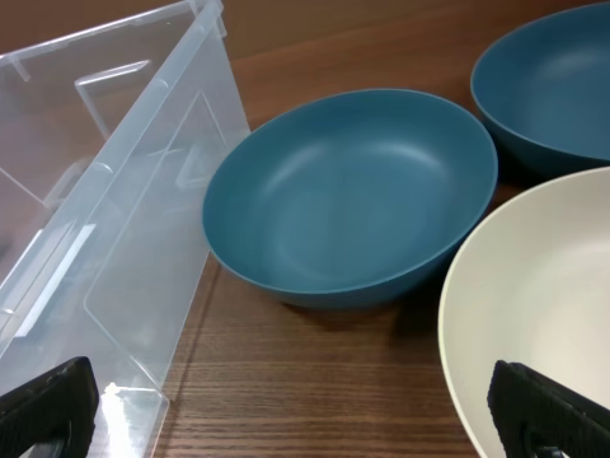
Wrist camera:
distance from the cream bowl located at column 594, row 305 to the blue bowl located at column 353, row 191: 0.179 m
further back: the blue bowl located at column 353, row 191 or the cream bowl located at column 594, row 305: the blue bowl
estimated depth of the point at column 553, row 290: 0.232 m
the point at column 568, row 386 or the point at column 181, row 414 farther away: the point at column 181, row 414
estimated depth of the point at column 155, row 439: 0.239 m
the point at column 289, row 313 observed depth: 0.273 m
